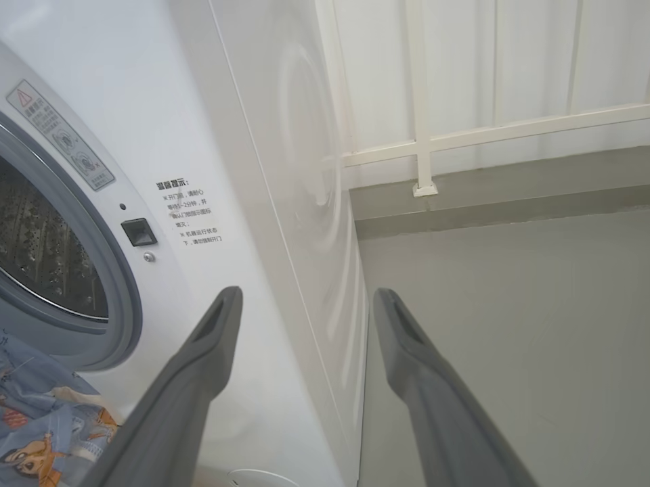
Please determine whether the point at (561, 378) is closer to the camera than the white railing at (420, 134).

yes

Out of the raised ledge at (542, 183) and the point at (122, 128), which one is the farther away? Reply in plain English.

The raised ledge at (542, 183), by depth.

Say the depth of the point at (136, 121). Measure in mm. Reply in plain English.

It's roughly 144 mm from the lens.

